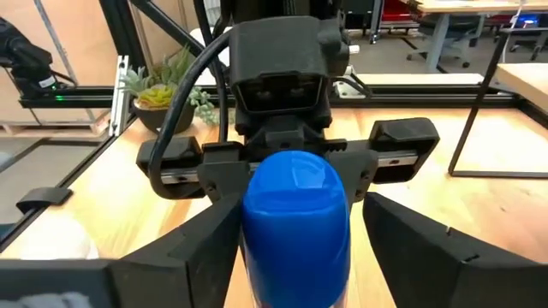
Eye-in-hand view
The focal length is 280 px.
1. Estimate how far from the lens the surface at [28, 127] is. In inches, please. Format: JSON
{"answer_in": 83.0}
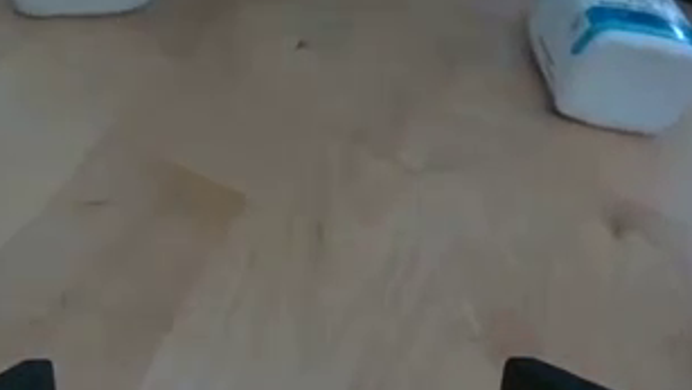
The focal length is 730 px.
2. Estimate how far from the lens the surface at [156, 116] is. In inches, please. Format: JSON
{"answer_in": 9.2}
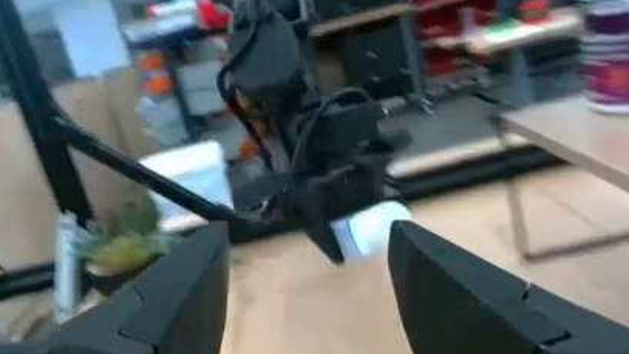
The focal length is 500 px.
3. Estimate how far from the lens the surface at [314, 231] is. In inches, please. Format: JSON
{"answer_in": 17.7}
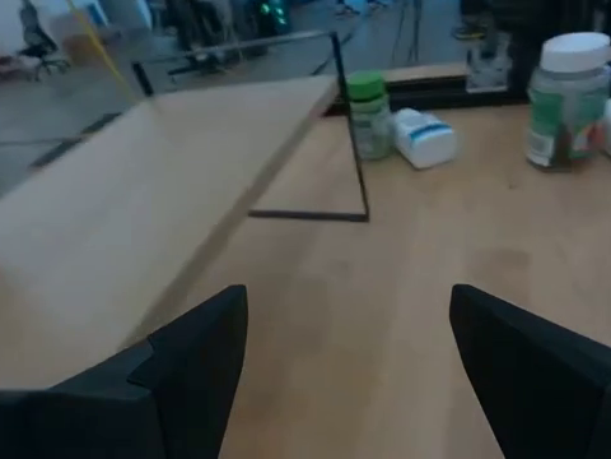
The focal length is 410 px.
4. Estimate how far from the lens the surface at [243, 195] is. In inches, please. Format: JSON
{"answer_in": 8.7}
